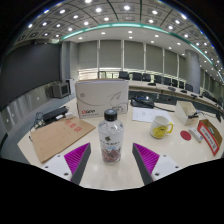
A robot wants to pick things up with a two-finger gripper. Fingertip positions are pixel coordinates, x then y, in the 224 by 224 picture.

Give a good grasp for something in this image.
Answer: [[92, 125], [119, 117]]

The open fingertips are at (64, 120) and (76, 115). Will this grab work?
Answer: No

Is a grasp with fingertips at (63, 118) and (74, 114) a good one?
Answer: Yes

